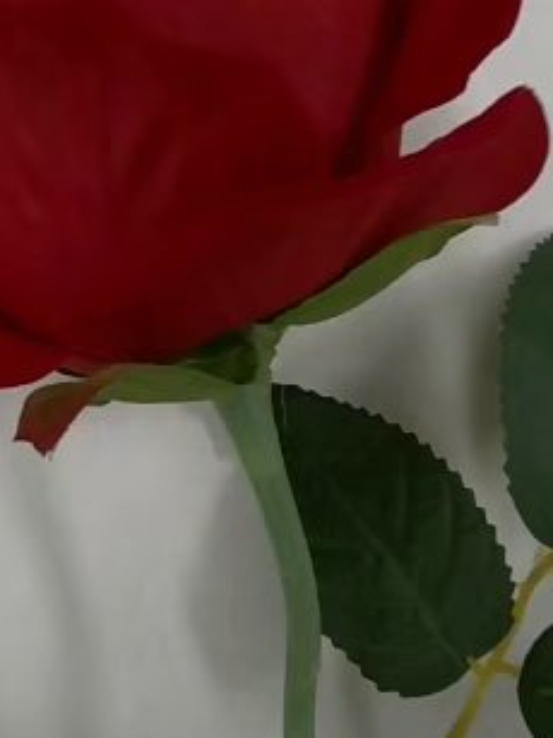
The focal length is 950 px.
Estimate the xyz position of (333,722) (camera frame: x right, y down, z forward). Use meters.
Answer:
(0.011, 0.067, 0.179)

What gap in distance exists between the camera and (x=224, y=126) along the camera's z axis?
9.0cm

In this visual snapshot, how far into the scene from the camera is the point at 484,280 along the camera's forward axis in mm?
181

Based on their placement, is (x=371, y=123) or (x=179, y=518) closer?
(x=371, y=123)

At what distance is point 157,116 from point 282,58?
0.52 inches

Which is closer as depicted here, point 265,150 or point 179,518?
point 265,150

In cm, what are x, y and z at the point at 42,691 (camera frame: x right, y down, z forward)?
(-4.0, 5.5, 15.8)

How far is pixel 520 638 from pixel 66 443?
101 mm

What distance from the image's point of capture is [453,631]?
15.1 cm

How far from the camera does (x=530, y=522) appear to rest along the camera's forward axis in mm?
151

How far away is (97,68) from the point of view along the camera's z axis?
0.09 metres

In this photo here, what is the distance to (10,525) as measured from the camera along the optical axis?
153 mm

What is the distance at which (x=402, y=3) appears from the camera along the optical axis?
4.10 inches

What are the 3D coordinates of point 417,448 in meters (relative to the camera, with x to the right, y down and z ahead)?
(0.022, 0.013, 0.154)

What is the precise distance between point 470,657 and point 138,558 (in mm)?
57

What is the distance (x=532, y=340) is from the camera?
15.4 centimetres

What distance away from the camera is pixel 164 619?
16.5cm

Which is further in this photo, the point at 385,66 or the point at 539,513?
the point at 539,513

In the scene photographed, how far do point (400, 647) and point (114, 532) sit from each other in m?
0.05

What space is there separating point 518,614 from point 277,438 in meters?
0.07
